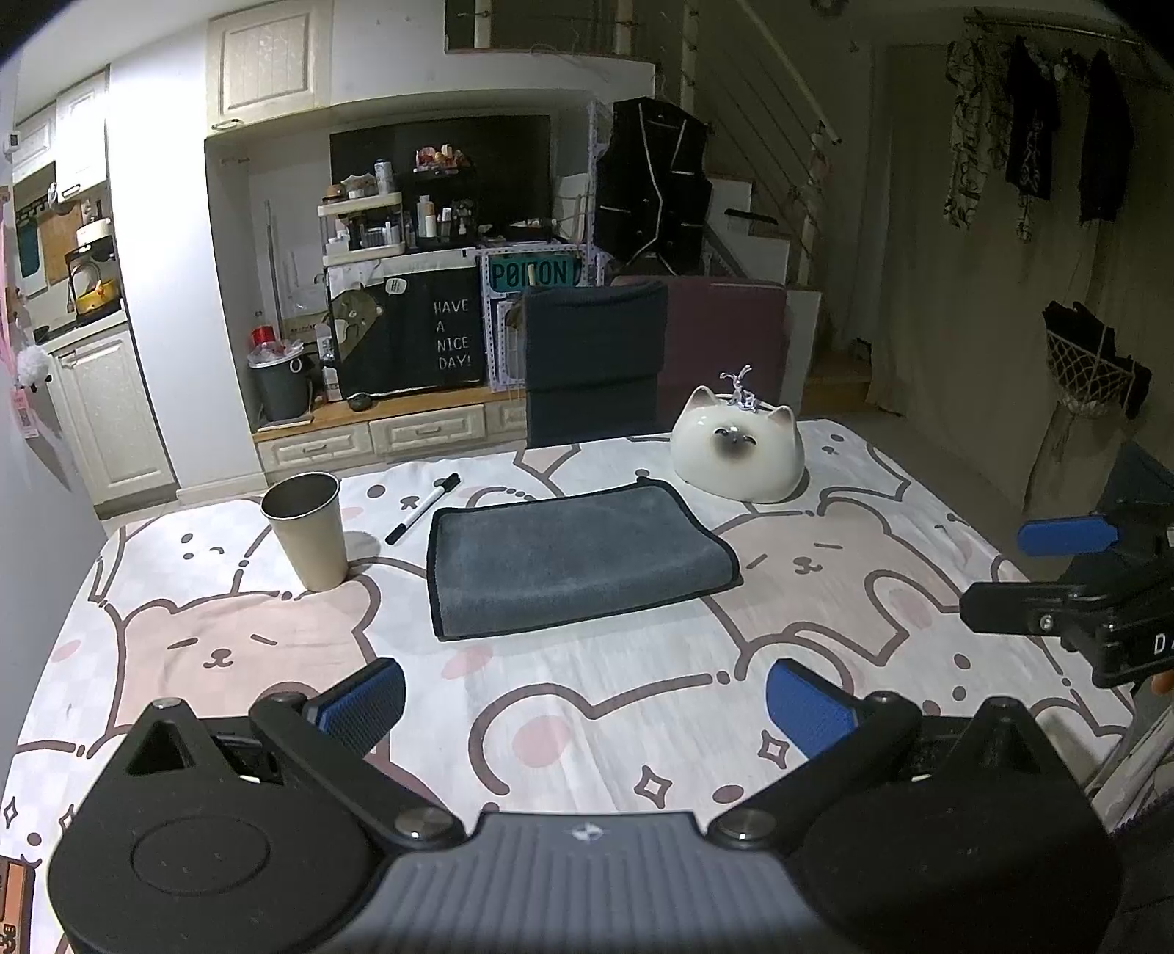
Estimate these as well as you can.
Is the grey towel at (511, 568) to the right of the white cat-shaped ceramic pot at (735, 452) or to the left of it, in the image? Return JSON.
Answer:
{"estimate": "left"}
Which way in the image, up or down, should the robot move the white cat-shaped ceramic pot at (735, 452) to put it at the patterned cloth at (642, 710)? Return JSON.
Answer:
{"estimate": "down"}
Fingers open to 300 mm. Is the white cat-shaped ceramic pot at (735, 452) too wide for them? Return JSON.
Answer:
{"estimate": false}
